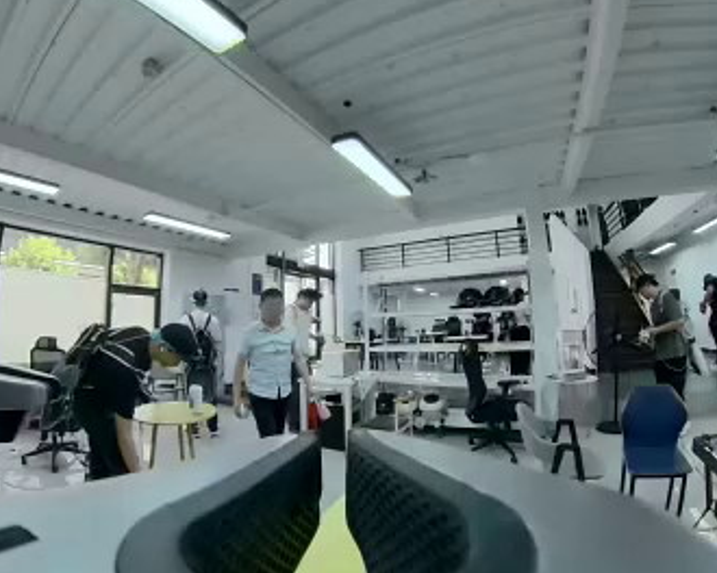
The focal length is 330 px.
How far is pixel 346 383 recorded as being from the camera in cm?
414.4

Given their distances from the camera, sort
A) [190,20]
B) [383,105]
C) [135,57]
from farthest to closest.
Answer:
1. [383,105]
2. [135,57]
3. [190,20]

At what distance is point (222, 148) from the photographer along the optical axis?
354.1 cm

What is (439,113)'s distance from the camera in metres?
3.142

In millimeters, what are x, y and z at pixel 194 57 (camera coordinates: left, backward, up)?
(1271, -2100, 1816)

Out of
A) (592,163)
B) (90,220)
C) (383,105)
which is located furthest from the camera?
(90,220)

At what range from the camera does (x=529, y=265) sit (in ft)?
16.080

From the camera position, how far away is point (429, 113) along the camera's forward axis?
3128 mm

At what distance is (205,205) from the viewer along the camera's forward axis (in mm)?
4704

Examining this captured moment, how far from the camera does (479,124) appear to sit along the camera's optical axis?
10.912 ft

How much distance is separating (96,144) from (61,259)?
336.4cm

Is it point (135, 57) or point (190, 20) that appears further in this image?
point (135, 57)

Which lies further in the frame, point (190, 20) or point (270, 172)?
point (270, 172)

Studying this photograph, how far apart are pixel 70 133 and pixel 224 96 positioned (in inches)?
77.82

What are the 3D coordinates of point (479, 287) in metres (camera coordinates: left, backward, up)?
(-1.951, -5.285, -0.028)

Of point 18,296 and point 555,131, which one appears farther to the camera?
point 18,296

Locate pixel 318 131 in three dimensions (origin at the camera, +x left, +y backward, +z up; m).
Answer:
(0.358, -2.877, 1.441)

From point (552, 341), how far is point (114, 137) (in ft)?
20.793

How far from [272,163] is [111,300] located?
15.248 feet

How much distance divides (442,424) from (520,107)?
421.0 centimetres

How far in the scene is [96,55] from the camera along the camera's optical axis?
1.825 m

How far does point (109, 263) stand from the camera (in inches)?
223.20

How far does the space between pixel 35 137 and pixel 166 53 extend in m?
2.146
